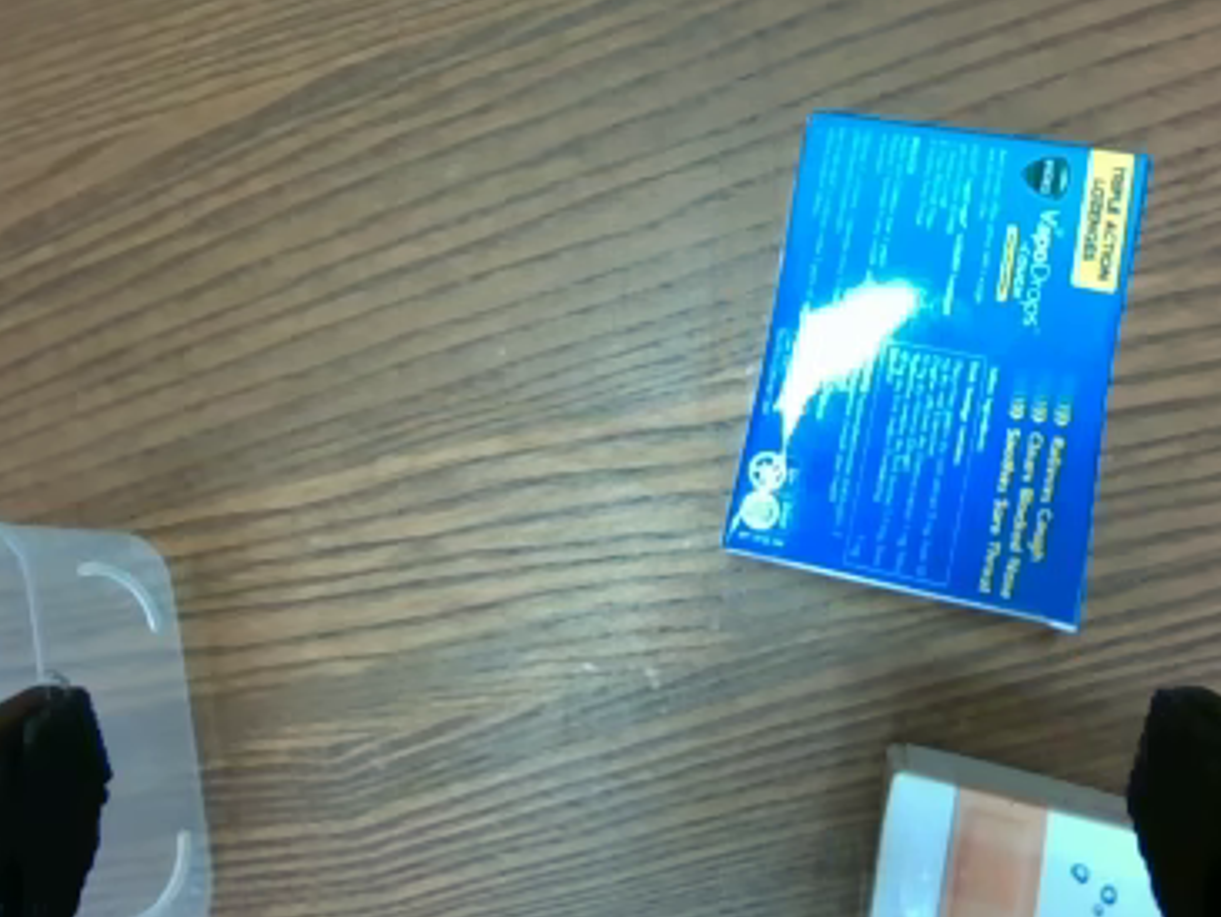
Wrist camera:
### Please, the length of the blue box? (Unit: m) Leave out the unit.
0.113

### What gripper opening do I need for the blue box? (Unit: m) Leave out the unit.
0.078

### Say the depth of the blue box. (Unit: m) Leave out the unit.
0.257

